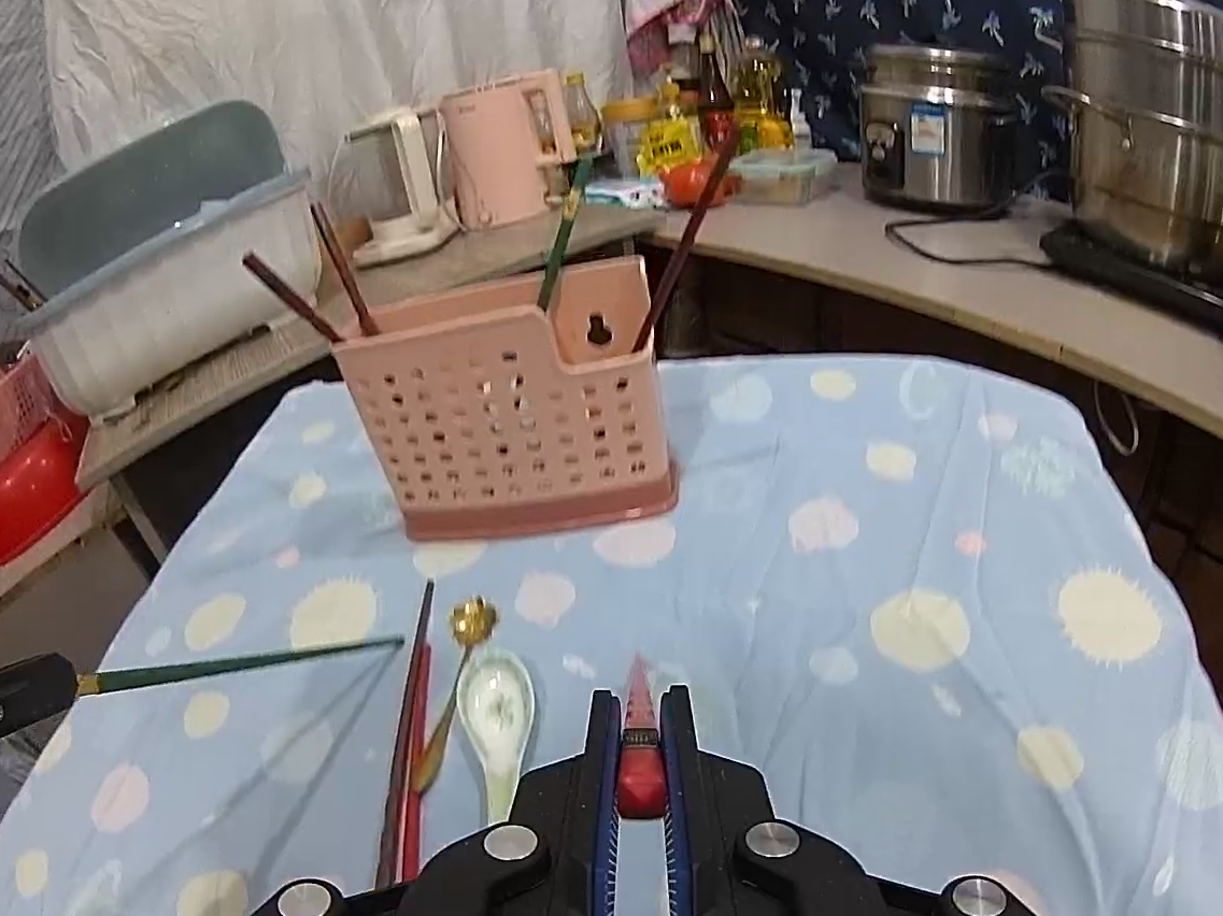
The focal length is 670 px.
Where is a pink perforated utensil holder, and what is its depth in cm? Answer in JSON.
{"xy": [510, 419], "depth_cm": 37.4}
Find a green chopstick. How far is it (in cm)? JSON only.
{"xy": [205, 668], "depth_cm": 36.3}
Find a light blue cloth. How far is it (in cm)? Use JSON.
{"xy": [905, 595], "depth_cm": 32.9}
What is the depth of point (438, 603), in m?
0.39
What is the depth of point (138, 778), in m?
0.30
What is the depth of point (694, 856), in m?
0.07
